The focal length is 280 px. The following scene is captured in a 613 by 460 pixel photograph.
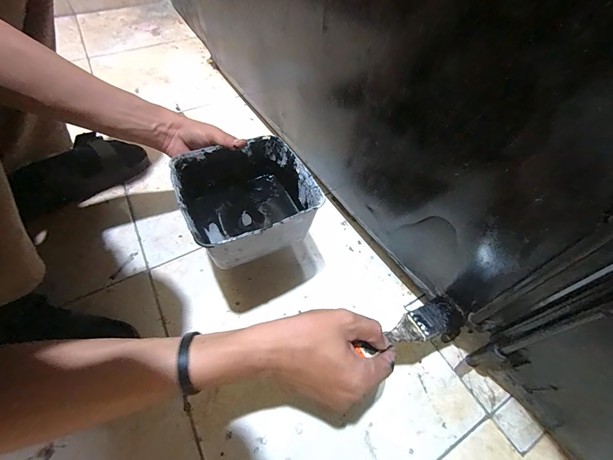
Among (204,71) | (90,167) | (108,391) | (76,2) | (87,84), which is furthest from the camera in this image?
(76,2)

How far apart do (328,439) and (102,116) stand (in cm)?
47.8

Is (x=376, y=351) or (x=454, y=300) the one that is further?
(x=454, y=300)

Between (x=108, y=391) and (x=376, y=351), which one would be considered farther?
(x=376, y=351)

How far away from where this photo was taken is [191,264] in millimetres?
457

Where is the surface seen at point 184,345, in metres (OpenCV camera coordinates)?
(-0.106, 0.100, 0.245)

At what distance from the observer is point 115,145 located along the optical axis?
55.9 centimetres

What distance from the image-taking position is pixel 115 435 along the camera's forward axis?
32.1cm

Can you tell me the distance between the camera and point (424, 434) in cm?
33.0

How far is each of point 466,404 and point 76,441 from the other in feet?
1.495

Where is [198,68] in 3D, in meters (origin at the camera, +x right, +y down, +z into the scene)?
(-0.321, -0.479, 0.840)

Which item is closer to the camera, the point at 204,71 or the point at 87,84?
the point at 87,84

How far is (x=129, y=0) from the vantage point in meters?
1.086

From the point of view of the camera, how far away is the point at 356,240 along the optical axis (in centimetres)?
48.8

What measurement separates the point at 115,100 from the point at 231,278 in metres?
0.286

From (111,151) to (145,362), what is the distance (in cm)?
48.6

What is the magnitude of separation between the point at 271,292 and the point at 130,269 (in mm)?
228

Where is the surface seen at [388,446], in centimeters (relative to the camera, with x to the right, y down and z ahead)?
(9.4, 24.8, 32.5)

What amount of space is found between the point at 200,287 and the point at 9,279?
206 mm

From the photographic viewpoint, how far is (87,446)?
0.316 meters

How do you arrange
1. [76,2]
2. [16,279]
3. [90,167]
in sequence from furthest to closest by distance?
[76,2]
[90,167]
[16,279]

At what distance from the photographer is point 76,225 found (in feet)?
1.570

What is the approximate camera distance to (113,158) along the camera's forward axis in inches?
21.86
